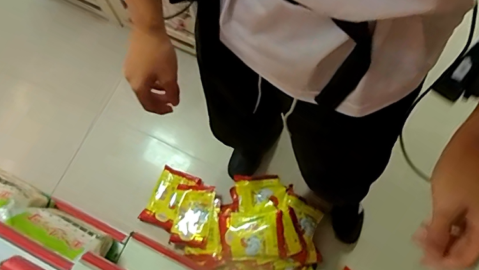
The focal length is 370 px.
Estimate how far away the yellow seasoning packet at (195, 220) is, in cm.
129.5
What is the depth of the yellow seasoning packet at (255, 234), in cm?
118.9
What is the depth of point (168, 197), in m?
1.323
